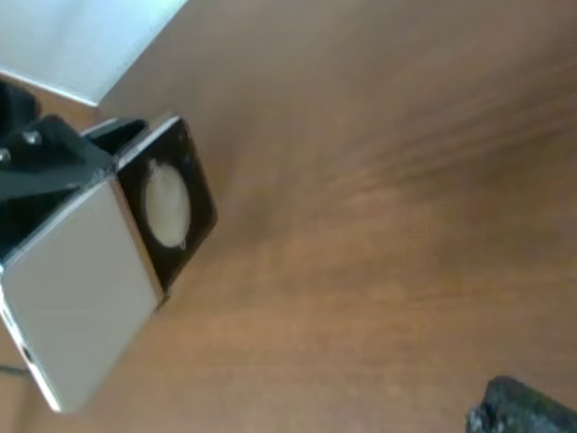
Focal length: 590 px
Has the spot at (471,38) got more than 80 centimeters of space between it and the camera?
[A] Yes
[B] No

[B] No

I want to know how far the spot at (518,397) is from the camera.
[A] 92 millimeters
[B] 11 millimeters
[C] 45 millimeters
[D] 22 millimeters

[A] 92 millimeters

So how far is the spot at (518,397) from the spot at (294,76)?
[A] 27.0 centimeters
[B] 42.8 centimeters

[B] 42.8 centimeters

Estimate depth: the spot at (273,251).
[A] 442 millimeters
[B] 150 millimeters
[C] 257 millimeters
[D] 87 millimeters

[A] 442 millimeters

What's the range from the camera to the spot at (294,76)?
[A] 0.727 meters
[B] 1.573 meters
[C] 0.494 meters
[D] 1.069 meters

[C] 0.494 meters

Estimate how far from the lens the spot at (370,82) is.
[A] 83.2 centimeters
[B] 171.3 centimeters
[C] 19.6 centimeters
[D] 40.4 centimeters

[D] 40.4 centimeters

